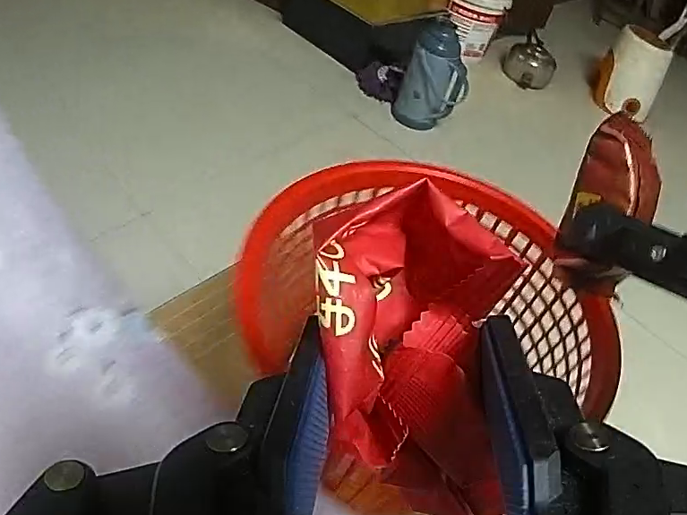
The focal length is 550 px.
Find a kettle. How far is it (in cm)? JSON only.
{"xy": [435, 84], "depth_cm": 176.4}
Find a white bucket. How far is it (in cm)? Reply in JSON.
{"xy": [480, 4], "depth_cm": 220.0}
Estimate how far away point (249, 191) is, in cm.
144.6
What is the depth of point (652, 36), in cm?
238.5
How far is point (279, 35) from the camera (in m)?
2.142
